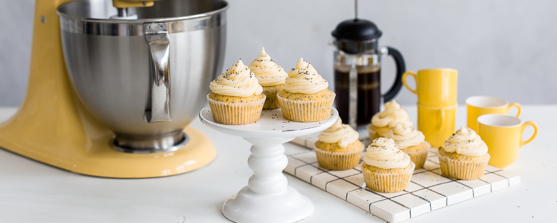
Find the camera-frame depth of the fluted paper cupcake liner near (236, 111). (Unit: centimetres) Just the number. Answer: 106.0
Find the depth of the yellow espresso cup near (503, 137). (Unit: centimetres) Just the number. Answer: 126.0
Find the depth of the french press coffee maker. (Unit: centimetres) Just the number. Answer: 144.2
